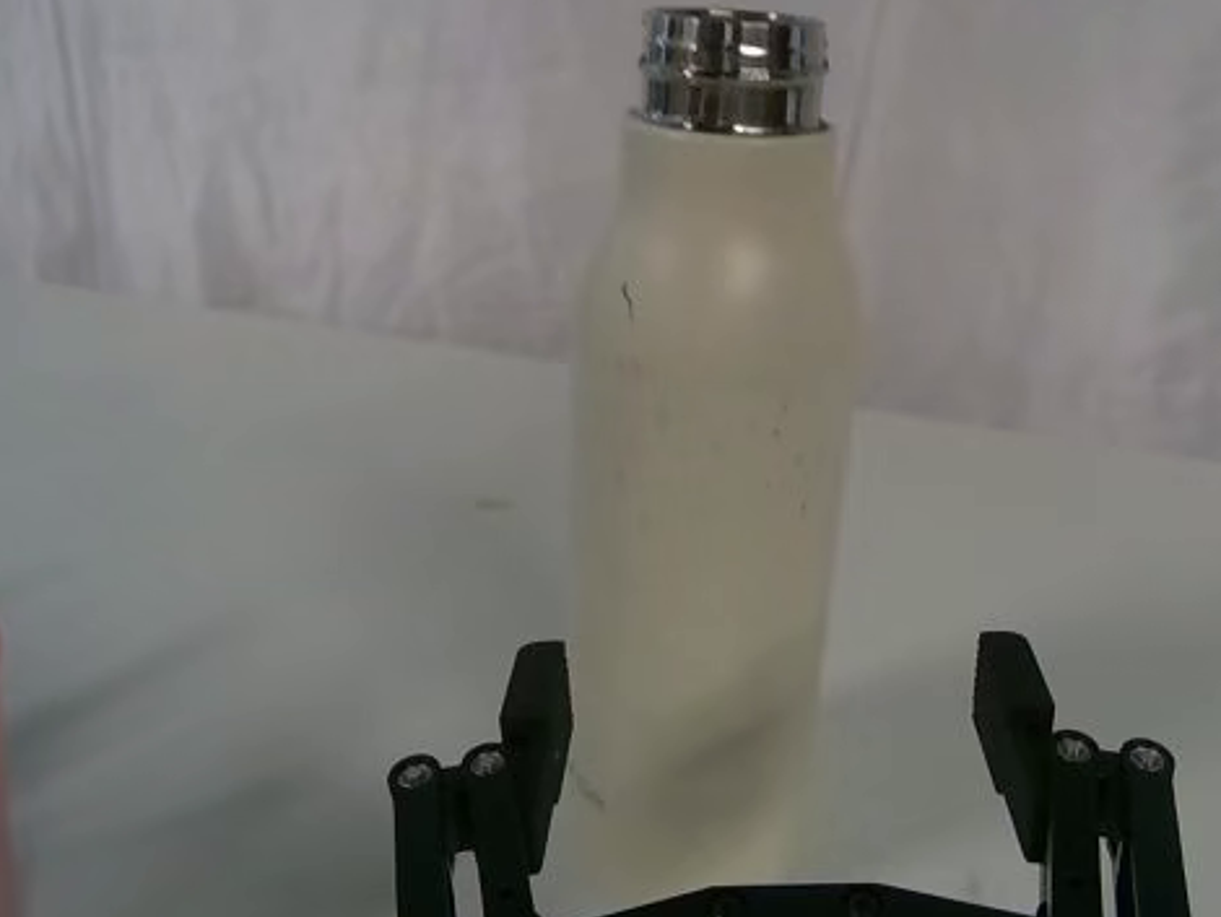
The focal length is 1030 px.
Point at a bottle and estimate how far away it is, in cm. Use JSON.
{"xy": [715, 349], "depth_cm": 20.2}
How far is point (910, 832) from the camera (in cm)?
30.0
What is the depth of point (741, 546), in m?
0.216
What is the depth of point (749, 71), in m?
0.195
